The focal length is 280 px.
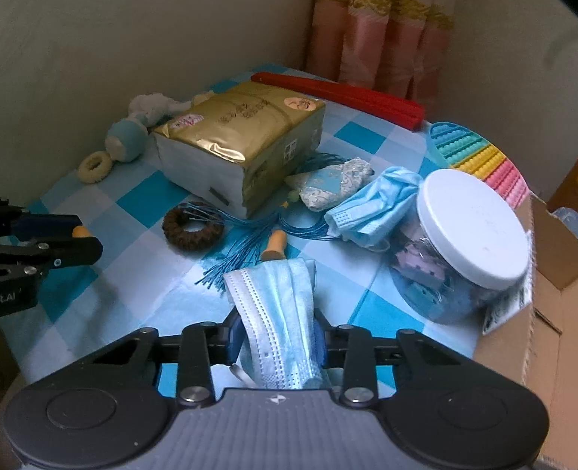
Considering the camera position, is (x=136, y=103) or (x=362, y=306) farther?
(x=136, y=103)

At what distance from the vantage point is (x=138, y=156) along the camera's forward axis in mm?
267

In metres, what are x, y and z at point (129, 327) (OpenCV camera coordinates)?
(-0.106, 0.061, 0.157)

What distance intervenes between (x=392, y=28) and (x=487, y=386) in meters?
0.629

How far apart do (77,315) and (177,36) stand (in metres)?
0.351

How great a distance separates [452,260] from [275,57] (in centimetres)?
52.8

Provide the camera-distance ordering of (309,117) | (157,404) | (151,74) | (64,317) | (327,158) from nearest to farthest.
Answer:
(157,404) < (64,317) < (309,117) < (327,158) < (151,74)

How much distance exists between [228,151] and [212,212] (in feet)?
0.167

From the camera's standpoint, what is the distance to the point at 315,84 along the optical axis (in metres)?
0.392

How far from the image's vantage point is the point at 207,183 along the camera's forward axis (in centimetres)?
21.0

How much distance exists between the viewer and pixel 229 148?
0.185 m

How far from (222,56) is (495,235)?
0.439m

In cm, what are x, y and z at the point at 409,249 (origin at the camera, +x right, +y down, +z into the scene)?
(9.3, 1.1, 20.0)

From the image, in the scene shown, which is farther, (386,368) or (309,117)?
(309,117)

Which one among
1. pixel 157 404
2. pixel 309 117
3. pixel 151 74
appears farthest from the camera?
pixel 151 74

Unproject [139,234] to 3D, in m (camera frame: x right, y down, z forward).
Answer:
(-0.122, -0.002, 0.205)

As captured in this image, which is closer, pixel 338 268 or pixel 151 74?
pixel 338 268

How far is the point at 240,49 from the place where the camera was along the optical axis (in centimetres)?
39.9

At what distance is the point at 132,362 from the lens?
0.207 ft

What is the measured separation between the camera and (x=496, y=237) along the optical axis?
0.491 ft

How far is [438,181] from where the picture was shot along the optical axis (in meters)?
0.176

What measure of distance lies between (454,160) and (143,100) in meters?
0.403

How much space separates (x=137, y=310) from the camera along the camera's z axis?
0.165m
